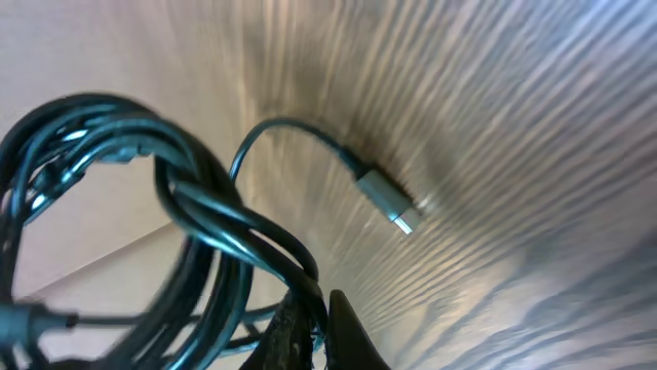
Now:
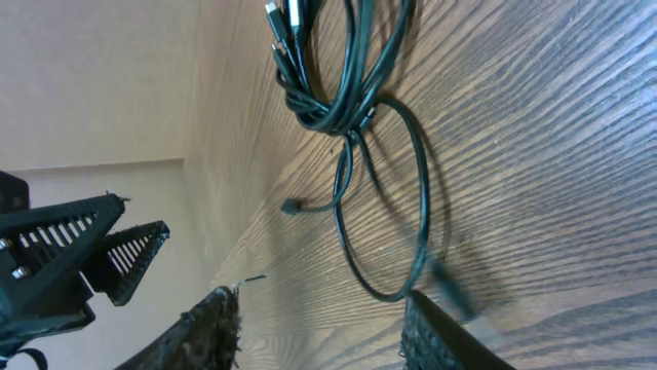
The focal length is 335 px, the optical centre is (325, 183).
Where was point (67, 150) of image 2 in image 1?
[73, 257]
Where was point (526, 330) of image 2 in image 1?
[616, 261]
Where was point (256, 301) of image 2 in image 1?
hidden
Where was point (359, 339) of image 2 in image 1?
[402, 345]
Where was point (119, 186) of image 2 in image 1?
[139, 270]
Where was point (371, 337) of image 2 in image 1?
[412, 339]
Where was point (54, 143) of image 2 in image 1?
[57, 255]
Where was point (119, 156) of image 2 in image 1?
[125, 241]
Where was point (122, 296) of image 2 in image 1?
out of view
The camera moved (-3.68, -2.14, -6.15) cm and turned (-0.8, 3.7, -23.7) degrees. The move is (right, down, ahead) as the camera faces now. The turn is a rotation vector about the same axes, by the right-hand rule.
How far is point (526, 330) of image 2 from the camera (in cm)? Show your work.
Same point in image 1: (616, 261)
Lens distortion: small
Corrected for the turn = (616, 261) rotated by (0.8, -3.7, 23.7) degrees = (528, 353)
Shift in y = 353 - 330 = 23 px
Pixels from centre = 353 - 183 = 170 px
Depth = (focal length * move down - pixels from centre * move ahead) / shift = (335 * (-2.14) - 170 * (-6.15)) / 23 = (-716.9 - (-1045.5)) / 23 = 328.6 / 23 = 14.3 cm
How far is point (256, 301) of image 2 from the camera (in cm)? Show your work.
Same point in image 1: hidden, so can't triangulate
Estimated depth ~ 52.3 cm
